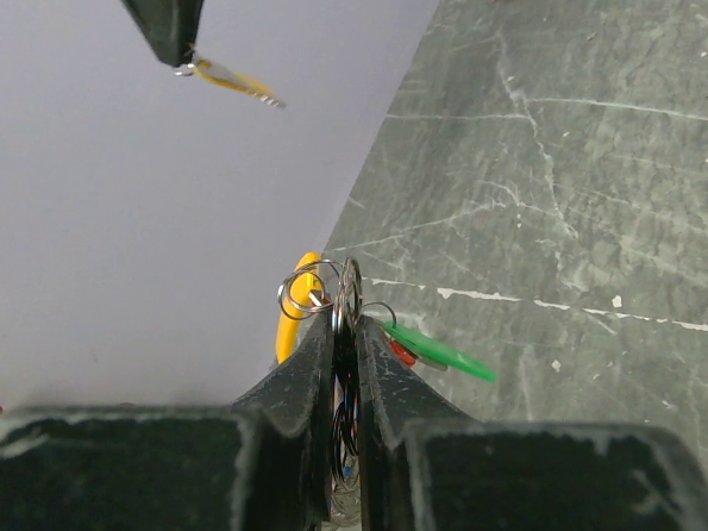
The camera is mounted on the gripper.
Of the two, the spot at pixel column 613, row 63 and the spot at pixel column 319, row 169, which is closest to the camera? spot at pixel column 613, row 63
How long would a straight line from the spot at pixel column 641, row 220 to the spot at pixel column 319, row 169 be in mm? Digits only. 476
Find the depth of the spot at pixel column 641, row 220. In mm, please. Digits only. 324
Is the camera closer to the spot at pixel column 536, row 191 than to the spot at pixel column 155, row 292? Yes.
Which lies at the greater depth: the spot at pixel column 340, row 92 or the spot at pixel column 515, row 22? spot at pixel column 340, row 92
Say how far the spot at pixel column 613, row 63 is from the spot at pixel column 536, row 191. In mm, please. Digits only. 131
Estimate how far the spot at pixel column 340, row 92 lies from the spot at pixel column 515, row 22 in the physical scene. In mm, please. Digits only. 266
